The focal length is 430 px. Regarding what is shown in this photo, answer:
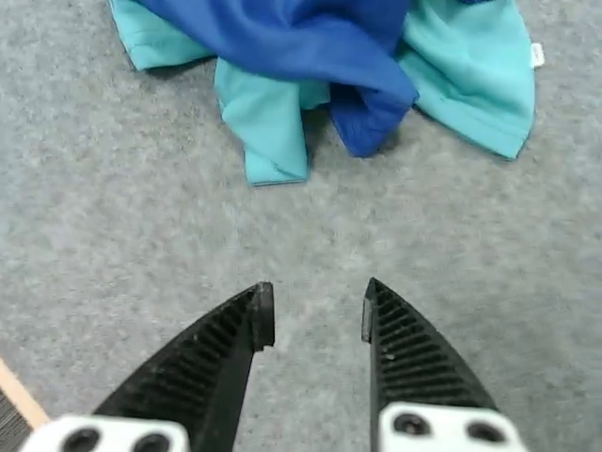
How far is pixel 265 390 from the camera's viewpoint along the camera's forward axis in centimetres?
24.0

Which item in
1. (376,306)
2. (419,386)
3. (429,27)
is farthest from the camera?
(429,27)

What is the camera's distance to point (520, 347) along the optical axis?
0.24m

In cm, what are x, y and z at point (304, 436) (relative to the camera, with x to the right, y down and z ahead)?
(0.7, 11.8, 23.7)

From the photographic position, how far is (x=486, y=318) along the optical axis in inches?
9.57

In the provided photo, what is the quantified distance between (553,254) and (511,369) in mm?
70

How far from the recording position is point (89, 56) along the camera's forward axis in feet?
0.87

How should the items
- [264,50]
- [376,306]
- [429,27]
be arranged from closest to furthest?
[376,306] < [264,50] < [429,27]

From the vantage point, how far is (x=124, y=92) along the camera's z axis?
0.26 meters

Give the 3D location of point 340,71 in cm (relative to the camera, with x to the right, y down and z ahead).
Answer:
(2.4, -7.3, 20.7)

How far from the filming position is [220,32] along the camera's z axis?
0.702 feet

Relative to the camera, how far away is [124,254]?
0.822 ft

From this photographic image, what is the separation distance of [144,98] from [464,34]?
0.628 feet

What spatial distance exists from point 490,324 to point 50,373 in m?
0.25

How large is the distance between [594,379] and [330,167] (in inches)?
7.51

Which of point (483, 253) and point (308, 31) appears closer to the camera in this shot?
point (308, 31)

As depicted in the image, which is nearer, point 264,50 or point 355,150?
point 264,50

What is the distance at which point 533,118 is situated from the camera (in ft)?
0.85

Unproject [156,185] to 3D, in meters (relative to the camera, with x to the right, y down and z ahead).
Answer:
(-0.080, -0.021, 0.255)

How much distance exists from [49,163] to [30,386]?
5.07 inches

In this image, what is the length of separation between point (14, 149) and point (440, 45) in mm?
257

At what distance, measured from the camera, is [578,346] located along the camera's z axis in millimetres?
242

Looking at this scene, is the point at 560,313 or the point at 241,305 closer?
the point at 241,305
